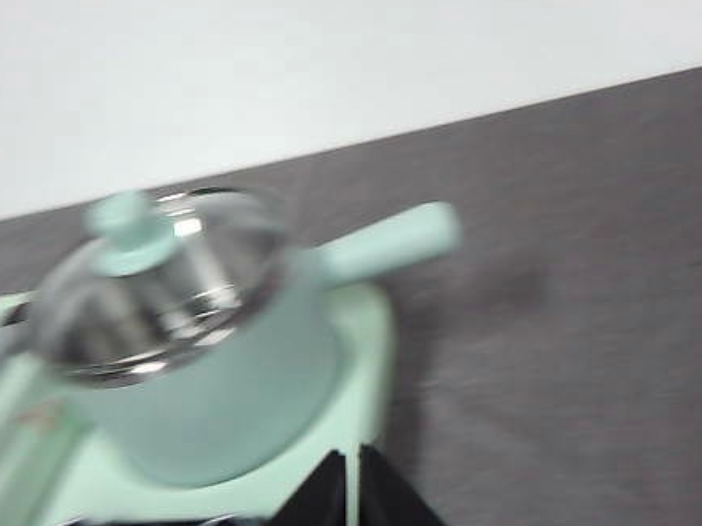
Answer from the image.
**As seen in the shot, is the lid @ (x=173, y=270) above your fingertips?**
yes

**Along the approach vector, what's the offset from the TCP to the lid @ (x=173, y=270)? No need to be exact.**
25 cm

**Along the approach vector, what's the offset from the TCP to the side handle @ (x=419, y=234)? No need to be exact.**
27 cm

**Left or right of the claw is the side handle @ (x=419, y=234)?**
right

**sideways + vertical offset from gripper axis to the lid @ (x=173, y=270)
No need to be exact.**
9 cm left; 5 cm down

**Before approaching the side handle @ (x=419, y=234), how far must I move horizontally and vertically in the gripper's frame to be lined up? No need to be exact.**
4 cm right; 4 cm down

